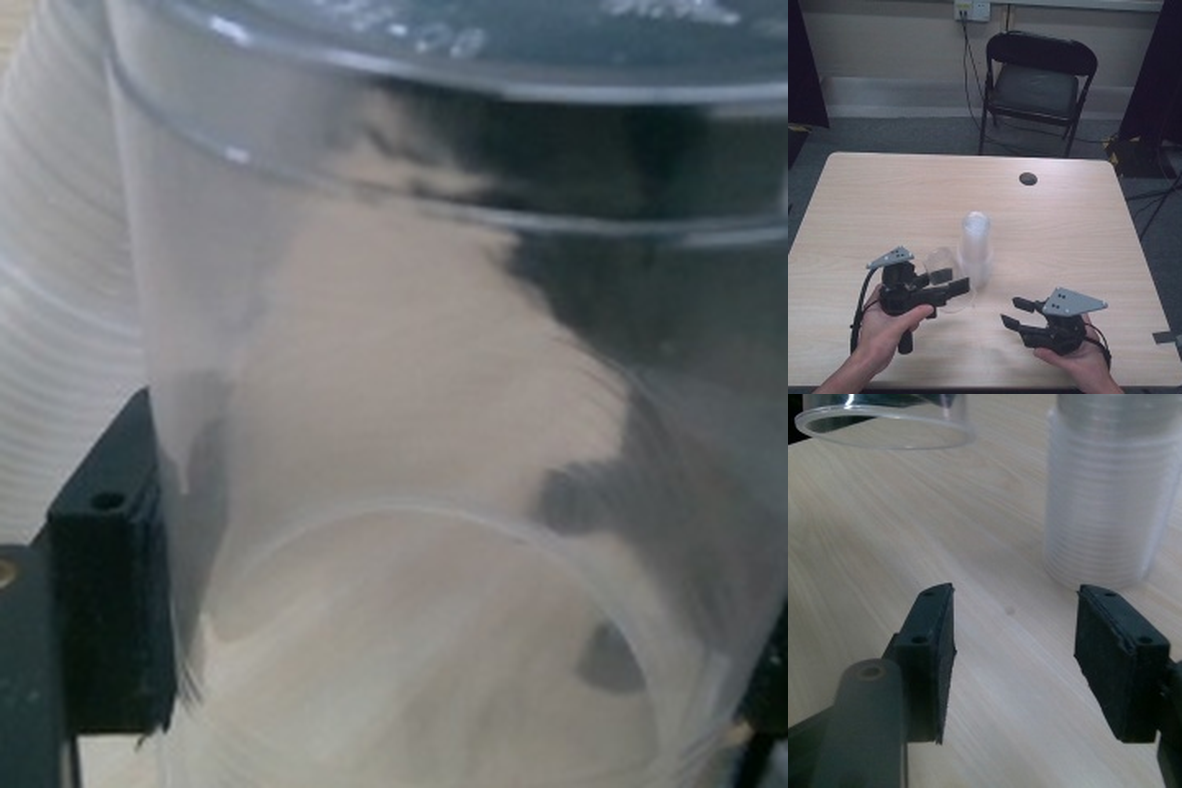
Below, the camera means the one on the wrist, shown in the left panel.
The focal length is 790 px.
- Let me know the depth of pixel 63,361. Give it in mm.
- approx. 150 millimeters
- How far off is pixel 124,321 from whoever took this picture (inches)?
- approx. 5.8 inches
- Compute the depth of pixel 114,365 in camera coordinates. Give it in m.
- approx. 0.153 meters
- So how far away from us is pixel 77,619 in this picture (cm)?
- approx. 7.3 centimeters
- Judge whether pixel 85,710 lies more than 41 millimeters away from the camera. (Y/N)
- Y
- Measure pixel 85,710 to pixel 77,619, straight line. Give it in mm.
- approx. 10 millimeters
